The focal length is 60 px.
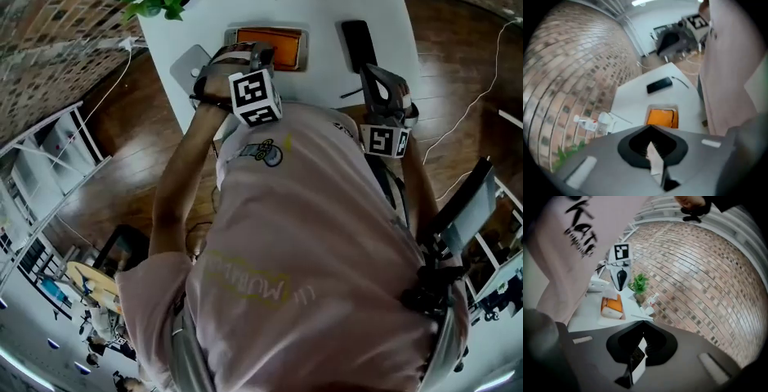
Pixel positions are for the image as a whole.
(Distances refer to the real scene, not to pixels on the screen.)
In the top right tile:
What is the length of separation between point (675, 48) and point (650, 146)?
35.2 cm

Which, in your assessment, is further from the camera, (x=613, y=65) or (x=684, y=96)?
(x=613, y=65)

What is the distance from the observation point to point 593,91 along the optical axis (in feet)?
1.10

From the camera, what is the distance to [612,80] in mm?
560

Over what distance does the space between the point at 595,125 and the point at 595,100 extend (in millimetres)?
191

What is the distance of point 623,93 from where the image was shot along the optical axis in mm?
475

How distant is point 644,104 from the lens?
0.33 meters

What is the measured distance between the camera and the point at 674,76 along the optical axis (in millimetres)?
336

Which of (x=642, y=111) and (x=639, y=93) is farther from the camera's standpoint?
(x=639, y=93)

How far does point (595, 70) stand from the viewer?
37.4 cm

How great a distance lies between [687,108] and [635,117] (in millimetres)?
259

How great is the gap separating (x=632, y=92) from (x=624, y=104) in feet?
0.34

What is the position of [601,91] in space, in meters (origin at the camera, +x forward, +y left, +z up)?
(0.401, 0.367, 0.051)

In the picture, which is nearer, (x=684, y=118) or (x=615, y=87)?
(x=684, y=118)

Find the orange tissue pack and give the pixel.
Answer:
[662, 118]

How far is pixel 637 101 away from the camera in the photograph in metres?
0.36

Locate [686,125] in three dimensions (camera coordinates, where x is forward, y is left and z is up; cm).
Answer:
(18.0, -15.4, -10.9)

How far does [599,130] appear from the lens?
25.2 centimetres
